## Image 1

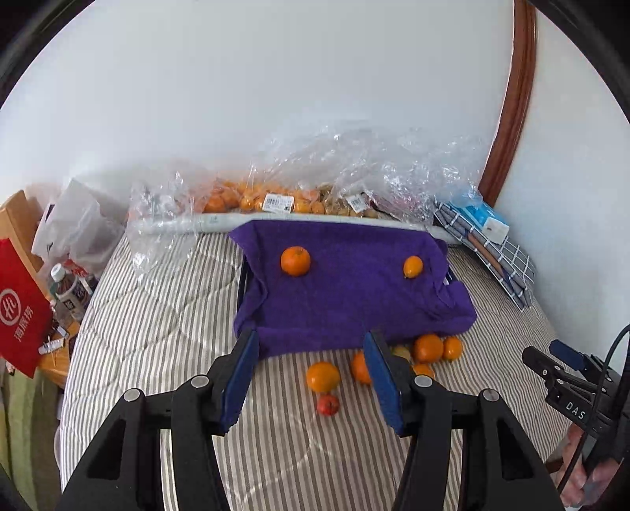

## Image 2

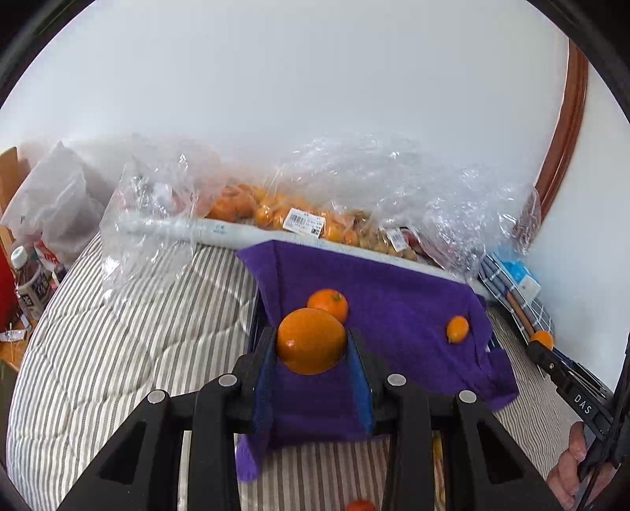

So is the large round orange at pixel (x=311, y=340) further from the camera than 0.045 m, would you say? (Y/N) Y
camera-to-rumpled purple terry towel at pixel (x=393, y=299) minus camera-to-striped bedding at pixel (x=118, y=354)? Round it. 0.15 m
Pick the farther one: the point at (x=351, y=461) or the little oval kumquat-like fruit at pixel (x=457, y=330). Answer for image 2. the little oval kumquat-like fruit at pixel (x=457, y=330)
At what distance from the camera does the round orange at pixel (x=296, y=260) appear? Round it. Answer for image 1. 0.33 m
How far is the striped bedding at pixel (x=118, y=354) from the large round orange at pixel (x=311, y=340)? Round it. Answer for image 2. 0.19 m
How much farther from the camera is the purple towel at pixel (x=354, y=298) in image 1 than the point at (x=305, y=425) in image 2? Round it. 0.19 m
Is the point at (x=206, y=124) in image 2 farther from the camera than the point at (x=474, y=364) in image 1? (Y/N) Y
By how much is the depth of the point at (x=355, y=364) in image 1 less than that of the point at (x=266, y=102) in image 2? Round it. 0.07 m
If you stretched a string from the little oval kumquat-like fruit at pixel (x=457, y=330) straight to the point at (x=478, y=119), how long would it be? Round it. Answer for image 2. 0.43 m
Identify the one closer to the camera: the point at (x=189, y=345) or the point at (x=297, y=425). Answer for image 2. the point at (x=297, y=425)
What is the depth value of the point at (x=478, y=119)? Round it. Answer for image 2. 0.34 m
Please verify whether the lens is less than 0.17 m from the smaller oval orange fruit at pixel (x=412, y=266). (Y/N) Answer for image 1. N
